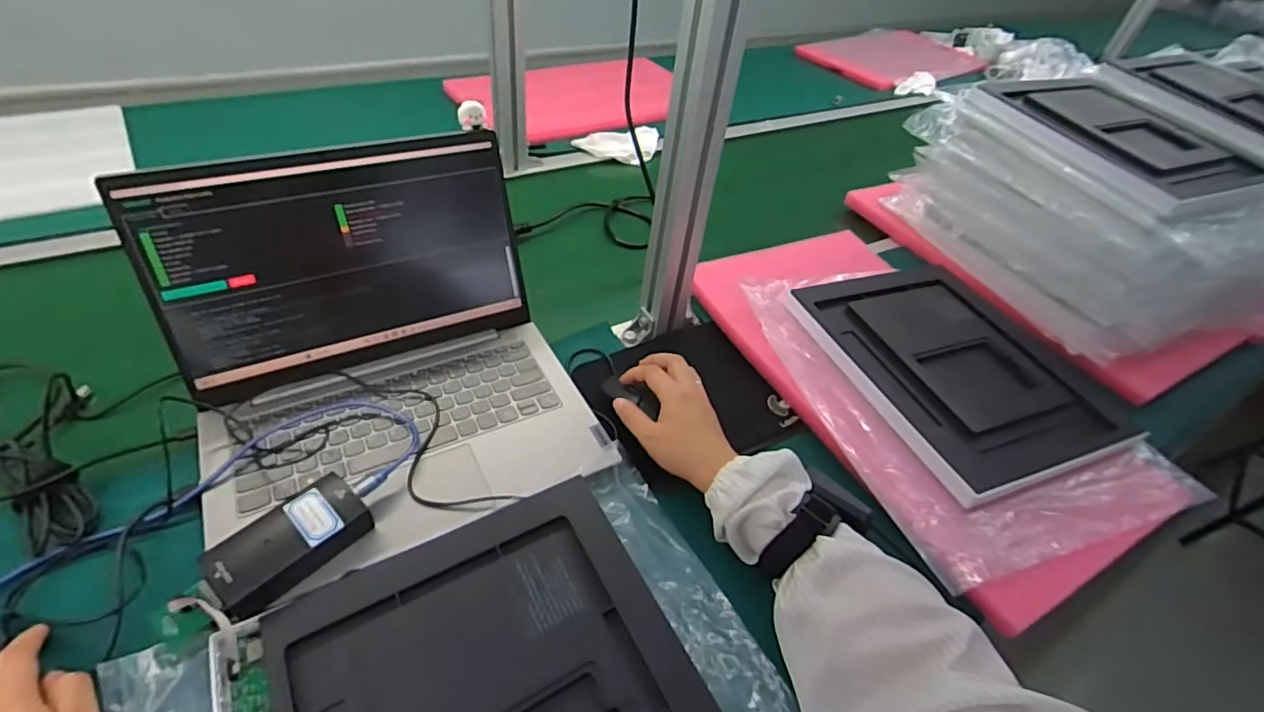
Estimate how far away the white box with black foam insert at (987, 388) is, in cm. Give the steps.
Endpoints: (788, 295), (1145, 435)
True span ≈ 40.0 cm
Span in pixels = √((1145 - 788)² + (435 - 295)²) = 383 px
Focal length ≈ 580 px
Distance from the camera = focal length × true span / span in pixels = 580 × 40.0 / 383 = 60.6 cm
